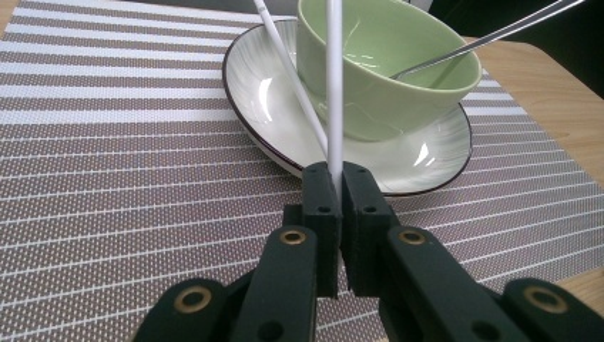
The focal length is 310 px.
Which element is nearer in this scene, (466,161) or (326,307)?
(326,307)

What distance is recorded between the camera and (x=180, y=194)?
0.17 m

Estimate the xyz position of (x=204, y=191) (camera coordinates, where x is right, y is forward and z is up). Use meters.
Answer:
(-0.056, 0.175, -0.012)

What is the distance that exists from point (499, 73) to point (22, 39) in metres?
0.46

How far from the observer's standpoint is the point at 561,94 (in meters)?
0.38

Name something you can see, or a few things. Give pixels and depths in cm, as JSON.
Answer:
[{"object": "saucer", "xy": [262, 93], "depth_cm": 22.6}]

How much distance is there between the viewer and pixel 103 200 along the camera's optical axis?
0.16 metres

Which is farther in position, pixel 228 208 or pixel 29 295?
pixel 228 208

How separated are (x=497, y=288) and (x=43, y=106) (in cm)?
29.2

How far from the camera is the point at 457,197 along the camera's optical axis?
0.726ft

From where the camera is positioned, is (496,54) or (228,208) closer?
(228,208)

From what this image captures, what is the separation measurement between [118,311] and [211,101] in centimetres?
14.2

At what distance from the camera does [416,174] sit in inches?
8.18

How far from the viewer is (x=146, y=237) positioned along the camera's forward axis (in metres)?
0.15

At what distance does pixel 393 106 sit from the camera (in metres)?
0.17

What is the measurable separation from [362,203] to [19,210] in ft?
0.53

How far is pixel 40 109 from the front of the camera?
181mm

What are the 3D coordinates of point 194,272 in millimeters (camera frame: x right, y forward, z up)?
(-52, 147, -49)
